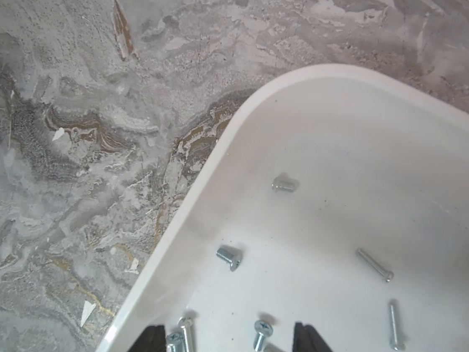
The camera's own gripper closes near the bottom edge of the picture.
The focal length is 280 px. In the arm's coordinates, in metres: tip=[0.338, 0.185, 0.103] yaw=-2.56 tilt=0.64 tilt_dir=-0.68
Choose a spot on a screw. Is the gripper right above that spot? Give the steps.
Screw: at (185, 323)
Spot straight below the gripper: (264, 283)
Error right in the picture ≈ -0.052 m
Error up in the picture ≈ -0.027 m
Picture right, in the arm's axes = (cos(yaw), sin(yaw)) = (cos(-2.56), sin(-2.56)) = (-0.836, -0.549)
Picture up, in the arm's axes = (-sin(yaw), cos(yaw)) = (0.549, -0.836)
Move = error right × picture right + error up × picture up = -0.052 × (-0.836, -0.549) + (-0.027) × (0.549, -0.836) = (0.029, 0.051) m
New position = tip + move = (0.338, 0.185) + (0.029, 0.051) = (0.367, 0.236) m
Distance to move = √(0.029² + 0.051²) = 0.059 m
Lined up (within 0.02 m)? 0.059 ≥ 0.02, so no
